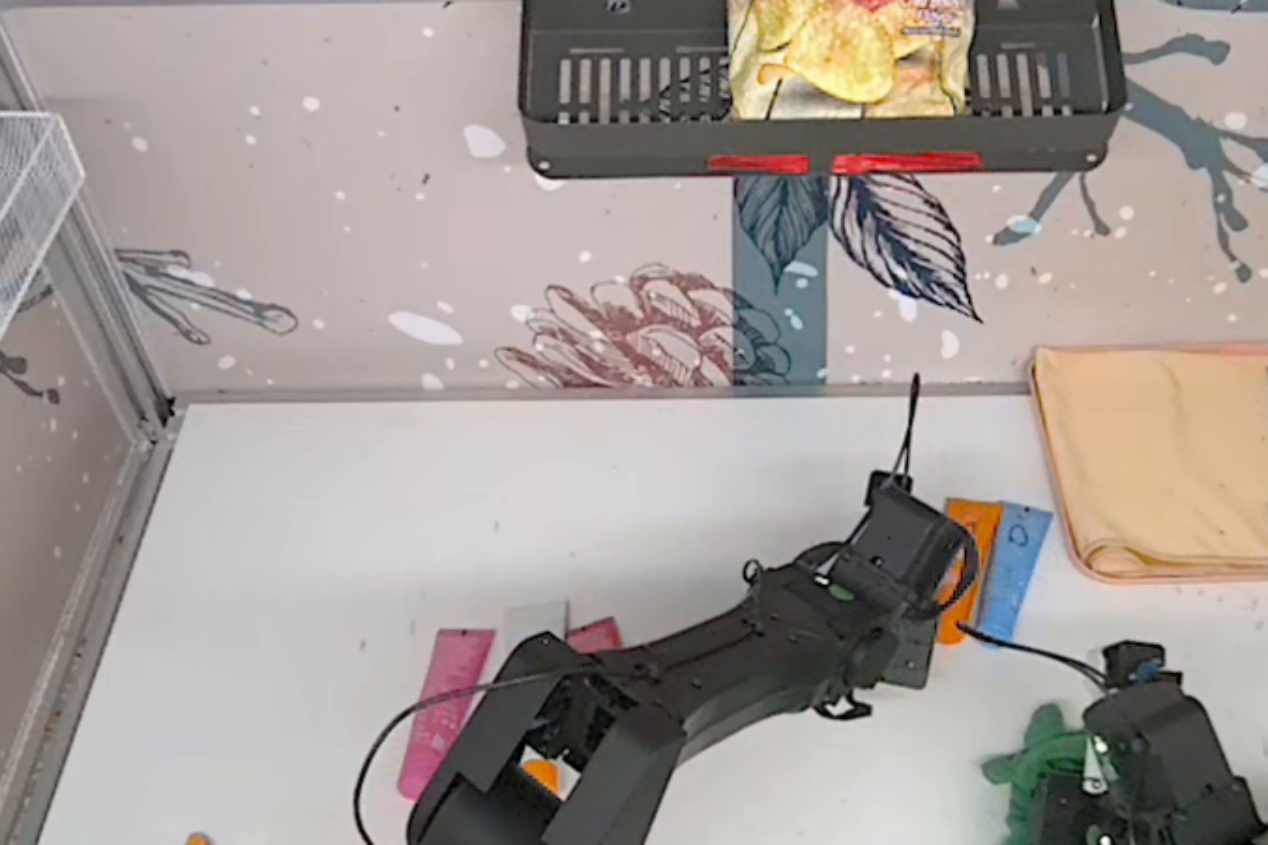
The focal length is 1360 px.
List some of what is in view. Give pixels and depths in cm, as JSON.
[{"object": "beige folded cloth", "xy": [1165, 459], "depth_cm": 118.3}]
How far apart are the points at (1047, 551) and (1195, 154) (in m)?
0.354
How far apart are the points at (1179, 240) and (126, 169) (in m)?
0.876
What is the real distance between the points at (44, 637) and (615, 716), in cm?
70.2
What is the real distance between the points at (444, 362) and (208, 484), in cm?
23.3
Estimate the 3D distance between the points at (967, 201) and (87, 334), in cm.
76.9
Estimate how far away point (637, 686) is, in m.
0.645
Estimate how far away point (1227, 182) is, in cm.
114.9
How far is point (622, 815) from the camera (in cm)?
60.3
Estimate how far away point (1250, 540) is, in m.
1.116
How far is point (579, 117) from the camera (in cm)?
94.7
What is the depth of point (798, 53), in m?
0.883
